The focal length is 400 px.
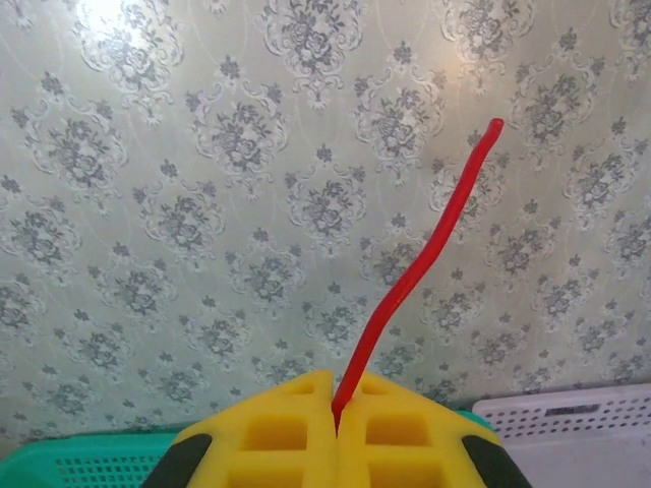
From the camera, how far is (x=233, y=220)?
12.72 inches

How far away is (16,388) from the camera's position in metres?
0.403

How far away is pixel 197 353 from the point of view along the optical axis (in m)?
0.399

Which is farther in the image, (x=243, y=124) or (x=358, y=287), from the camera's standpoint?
(x=358, y=287)

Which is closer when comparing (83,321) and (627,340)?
(83,321)

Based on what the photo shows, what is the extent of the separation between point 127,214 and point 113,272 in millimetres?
61

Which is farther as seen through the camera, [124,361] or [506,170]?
[124,361]

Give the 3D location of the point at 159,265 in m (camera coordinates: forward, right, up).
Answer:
(0.340, -0.146, -0.018)

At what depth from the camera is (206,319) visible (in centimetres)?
37.7

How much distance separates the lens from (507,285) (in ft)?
1.273

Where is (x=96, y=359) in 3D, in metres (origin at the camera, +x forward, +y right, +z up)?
(0.391, -0.232, -0.114)

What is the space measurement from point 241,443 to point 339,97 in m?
0.256

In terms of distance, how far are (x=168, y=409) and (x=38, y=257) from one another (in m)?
0.216

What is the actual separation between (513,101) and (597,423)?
1.425 feet

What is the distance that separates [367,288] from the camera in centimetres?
37.4

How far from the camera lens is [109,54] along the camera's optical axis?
9.91 inches

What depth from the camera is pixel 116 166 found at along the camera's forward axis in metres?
0.291

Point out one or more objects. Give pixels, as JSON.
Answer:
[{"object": "red cable", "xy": [407, 290]}]
